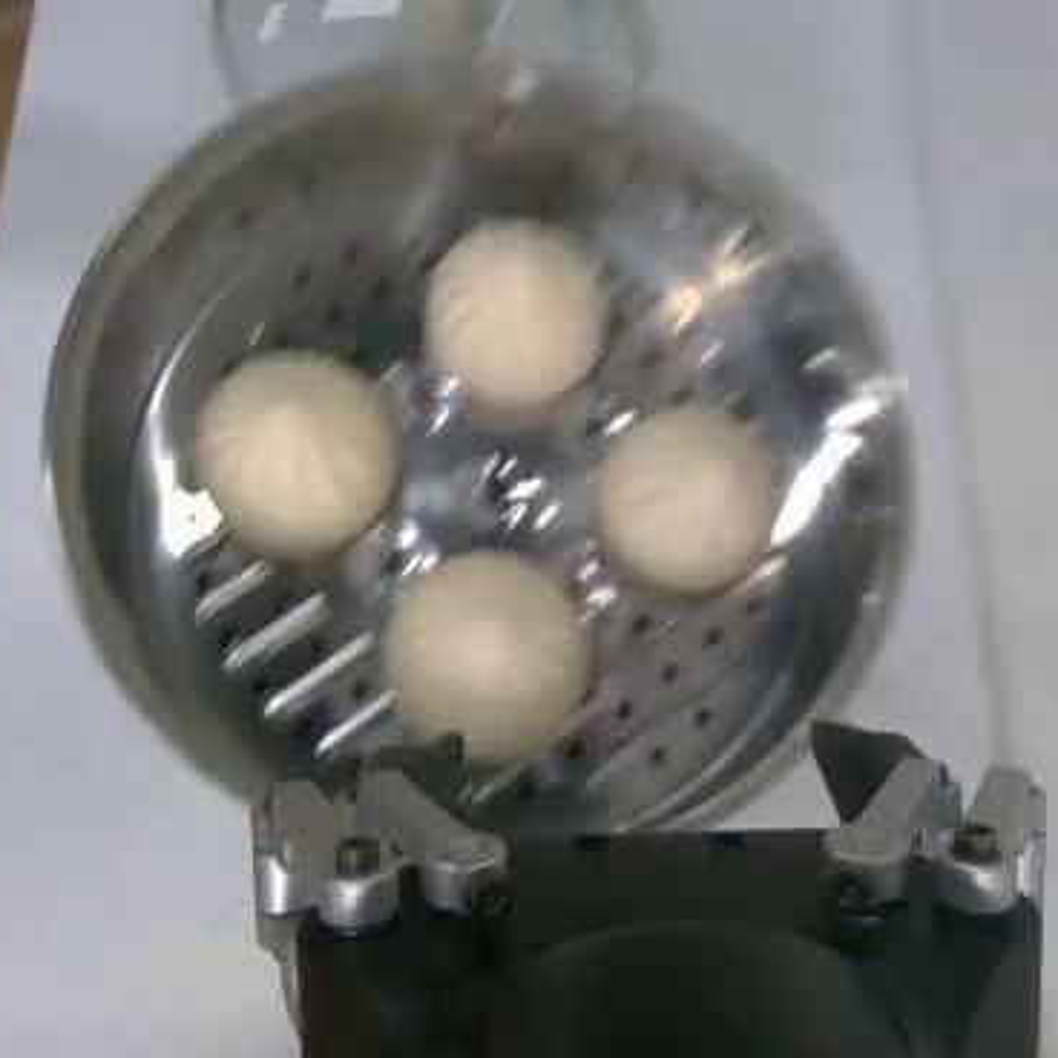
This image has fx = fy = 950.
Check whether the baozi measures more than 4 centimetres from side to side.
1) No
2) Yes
2
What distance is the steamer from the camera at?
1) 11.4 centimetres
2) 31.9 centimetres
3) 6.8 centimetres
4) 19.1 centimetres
2
